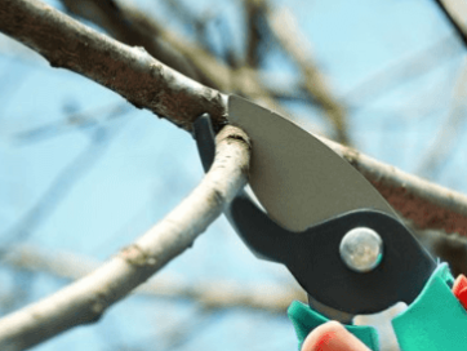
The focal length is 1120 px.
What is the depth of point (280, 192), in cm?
30.3
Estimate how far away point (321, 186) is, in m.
0.307
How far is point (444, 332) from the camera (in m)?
0.312
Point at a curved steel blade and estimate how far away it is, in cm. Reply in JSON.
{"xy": [298, 170], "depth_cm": 30.2}
